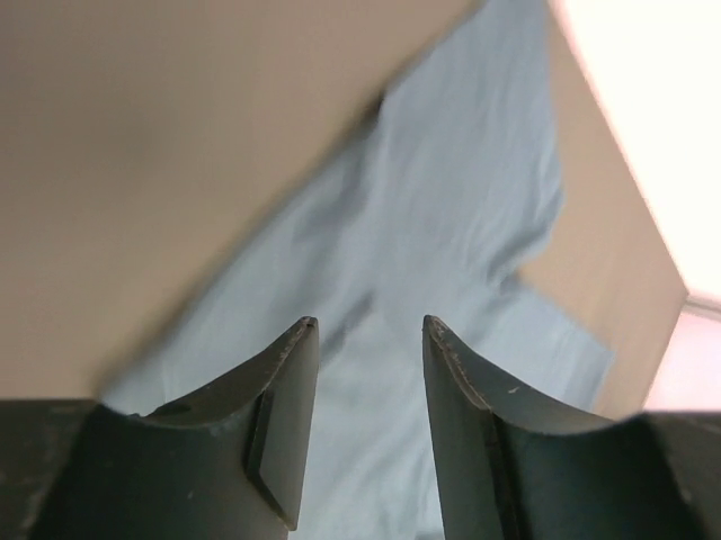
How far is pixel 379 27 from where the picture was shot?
0.757 ft

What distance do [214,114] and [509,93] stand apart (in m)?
0.224

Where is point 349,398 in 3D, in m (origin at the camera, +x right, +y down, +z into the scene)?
(-0.011, 0.083, 0.285)

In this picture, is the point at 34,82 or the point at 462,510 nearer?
the point at 462,510

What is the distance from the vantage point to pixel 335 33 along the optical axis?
0.215 metres

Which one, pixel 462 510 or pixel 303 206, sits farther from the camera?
pixel 303 206

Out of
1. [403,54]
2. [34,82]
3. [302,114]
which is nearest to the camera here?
[34,82]

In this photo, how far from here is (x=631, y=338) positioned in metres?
0.699

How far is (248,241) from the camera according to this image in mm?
211

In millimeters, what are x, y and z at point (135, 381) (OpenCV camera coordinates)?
(-99, 48, 188)

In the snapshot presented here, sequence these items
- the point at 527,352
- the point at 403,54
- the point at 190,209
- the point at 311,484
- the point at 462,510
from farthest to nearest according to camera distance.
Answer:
the point at 527,352 → the point at 311,484 → the point at 403,54 → the point at 190,209 → the point at 462,510

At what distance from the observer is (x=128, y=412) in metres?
0.189

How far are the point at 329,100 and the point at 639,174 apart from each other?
45.9 centimetres

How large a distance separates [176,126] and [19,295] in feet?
0.280

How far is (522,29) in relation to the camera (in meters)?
0.309

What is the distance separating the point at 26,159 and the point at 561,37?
36.9cm

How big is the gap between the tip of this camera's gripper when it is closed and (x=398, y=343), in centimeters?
16.2

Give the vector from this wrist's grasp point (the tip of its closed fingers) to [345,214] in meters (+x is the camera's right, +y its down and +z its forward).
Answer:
(-0.012, -0.050, 0.090)

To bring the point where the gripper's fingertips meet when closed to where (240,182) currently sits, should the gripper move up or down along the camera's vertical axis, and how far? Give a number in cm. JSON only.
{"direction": "up", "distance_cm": 6.0}

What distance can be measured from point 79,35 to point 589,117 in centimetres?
41.2

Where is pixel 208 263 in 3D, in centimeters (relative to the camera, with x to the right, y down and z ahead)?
(-7.2, -0.3, 20.1)

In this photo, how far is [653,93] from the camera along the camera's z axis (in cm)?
38.3

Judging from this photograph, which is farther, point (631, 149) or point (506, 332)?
point (631, 149)

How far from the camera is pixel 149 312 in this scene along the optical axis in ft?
0.619

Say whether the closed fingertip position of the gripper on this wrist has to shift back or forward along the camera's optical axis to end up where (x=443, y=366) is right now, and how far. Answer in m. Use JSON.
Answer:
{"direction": "back", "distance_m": 0.041}

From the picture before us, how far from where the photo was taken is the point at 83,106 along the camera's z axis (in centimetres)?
15.6

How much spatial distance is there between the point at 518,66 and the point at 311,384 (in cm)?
28.8
